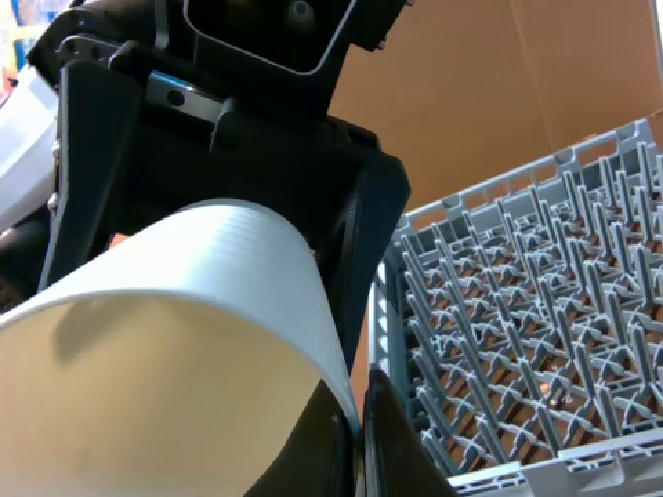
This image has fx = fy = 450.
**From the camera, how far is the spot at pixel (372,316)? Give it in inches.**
23.4 in

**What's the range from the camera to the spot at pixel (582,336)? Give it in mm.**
506 mm

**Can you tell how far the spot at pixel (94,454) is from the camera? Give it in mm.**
103 mm

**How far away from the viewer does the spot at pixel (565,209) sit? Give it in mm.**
710 mm

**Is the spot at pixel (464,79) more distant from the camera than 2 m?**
no

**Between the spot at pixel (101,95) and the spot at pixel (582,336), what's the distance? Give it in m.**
0.538 m

